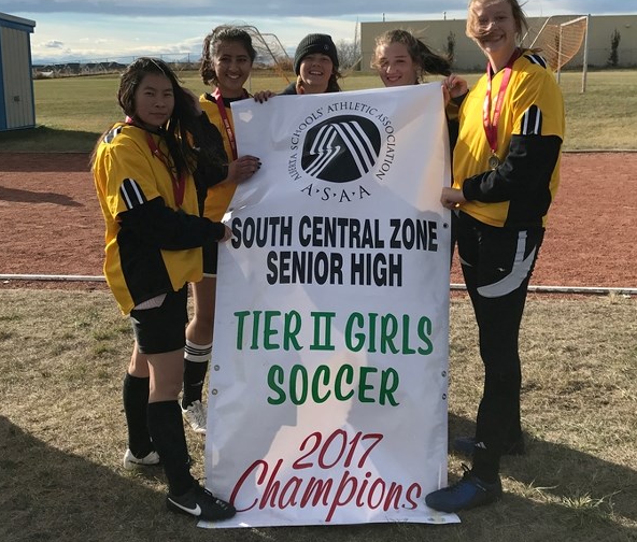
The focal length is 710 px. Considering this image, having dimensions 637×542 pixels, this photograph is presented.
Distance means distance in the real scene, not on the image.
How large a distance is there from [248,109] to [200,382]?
5.15ft

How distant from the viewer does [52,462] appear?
3581 millimetres

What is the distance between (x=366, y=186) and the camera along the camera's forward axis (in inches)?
126

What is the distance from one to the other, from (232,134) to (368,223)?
2.73 ft

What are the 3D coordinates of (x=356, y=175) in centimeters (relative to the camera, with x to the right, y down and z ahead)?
(17, -43, 319)

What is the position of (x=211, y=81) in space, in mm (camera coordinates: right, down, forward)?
(-554, -983, 3696)

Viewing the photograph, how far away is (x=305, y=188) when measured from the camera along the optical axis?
3.20m

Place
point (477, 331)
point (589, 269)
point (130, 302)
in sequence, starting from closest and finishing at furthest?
point (130, 302) < point (477, 331) < point (589, 269)

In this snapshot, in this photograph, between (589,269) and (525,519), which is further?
(589,269)

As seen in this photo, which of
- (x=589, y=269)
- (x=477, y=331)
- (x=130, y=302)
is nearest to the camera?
(x=130, y=302)

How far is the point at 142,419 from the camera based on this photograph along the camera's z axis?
11.2 ft

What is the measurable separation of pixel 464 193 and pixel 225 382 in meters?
1.31

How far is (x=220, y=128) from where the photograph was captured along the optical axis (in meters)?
3.47

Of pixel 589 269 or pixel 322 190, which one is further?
pixel 589 269

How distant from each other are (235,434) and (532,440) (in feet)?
5.35

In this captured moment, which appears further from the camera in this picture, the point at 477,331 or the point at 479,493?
the point at 477,331

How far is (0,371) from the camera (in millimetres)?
4661

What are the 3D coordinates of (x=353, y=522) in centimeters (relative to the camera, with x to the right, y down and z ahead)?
(15, 104, 298)

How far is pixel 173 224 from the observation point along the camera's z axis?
277cm

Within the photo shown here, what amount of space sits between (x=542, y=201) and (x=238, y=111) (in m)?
1.42

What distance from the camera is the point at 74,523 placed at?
3.08 m

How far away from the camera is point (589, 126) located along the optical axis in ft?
67.4

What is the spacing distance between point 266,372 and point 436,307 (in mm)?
806
